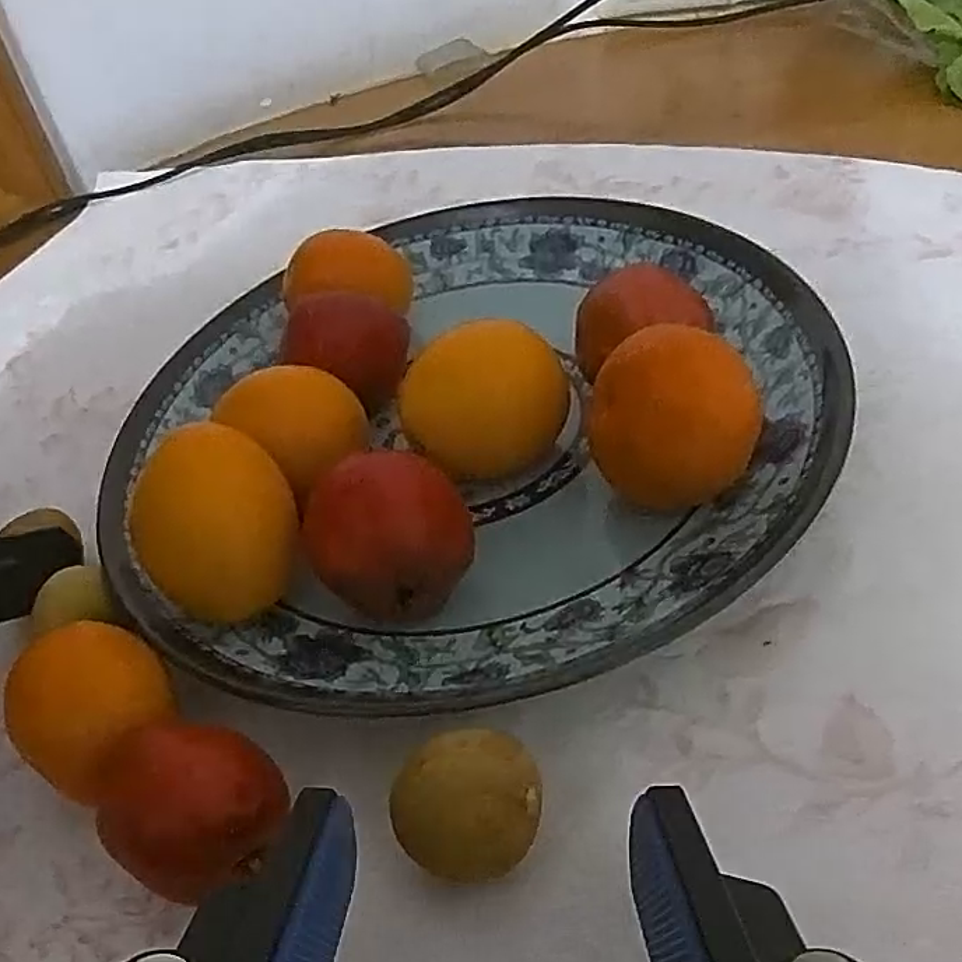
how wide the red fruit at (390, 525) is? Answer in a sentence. The width across the red fruit at (390, 525) works out to 0.030 meters.
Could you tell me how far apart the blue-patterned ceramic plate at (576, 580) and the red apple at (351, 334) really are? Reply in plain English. Straight-line distance, the blue-patterned ceramic plate at (576, 580) to the red apple at (351, 334): 0.081 meters.
